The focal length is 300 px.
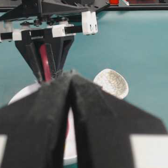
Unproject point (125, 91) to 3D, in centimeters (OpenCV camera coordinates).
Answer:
(7.5, 1.3, 54.2)

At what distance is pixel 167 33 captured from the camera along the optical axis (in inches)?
29.40

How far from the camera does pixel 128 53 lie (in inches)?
26.59

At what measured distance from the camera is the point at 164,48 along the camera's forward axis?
69.4cm

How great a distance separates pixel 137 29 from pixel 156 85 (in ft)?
0.73

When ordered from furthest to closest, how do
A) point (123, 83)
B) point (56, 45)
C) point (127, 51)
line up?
1. point (127, 51)
2. point (123, 83)
3. point (56, 45)

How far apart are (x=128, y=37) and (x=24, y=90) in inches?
13.09

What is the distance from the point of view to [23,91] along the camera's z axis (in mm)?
504

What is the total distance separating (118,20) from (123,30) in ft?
0.18

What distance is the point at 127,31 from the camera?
2.473 feet

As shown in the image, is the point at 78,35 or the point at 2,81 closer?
the point at 2,81

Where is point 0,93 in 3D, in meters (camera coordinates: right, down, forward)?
(-0.159, 0.018, 0.560)

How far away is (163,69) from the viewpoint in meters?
0.63

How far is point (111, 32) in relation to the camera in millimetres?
749

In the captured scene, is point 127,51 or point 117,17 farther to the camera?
point 117,17

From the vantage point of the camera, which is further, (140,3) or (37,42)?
(140,3)

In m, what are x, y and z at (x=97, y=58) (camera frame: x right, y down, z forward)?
(0.029, -0.056, 0.658)

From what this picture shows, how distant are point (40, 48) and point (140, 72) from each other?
278 millimetres

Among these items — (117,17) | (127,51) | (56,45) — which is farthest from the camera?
(117,17)

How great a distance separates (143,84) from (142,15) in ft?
1.00

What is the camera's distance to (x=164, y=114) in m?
0.53

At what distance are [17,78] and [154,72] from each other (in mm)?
279

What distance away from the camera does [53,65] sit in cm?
40.1
